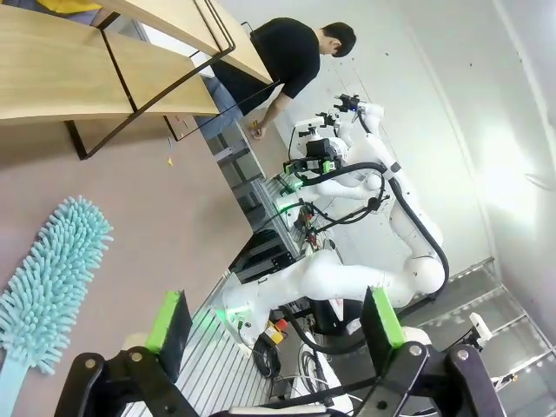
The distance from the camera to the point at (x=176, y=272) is 671 mm.
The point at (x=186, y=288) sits 678 mm from the camera.
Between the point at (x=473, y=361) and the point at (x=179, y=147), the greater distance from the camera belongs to the point at (x=179, y=147).
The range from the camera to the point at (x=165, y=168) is 800 mm.
